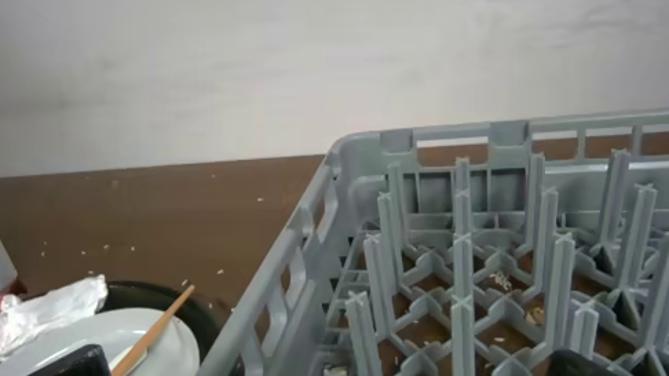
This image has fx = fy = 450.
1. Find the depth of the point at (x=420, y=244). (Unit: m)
That's 0.408 m.
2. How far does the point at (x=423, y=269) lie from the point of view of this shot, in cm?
It's about 36.6 cm away.
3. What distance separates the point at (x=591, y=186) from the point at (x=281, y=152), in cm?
Roughly 43.0 cm in a straight line.
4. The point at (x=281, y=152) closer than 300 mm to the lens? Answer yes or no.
no
